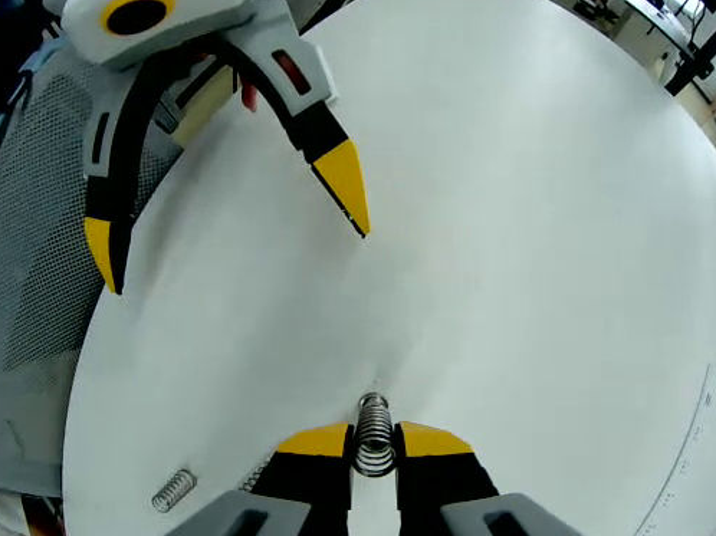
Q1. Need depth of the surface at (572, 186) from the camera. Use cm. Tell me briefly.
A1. It's roughly 19.1 cm from the lens.

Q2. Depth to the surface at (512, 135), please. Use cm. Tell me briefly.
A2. 20.1 cm from the camera.

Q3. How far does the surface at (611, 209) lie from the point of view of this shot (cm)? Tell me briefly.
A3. That's 18.6 cm.

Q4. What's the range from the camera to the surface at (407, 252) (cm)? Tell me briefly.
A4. Close to 18.1 cm.

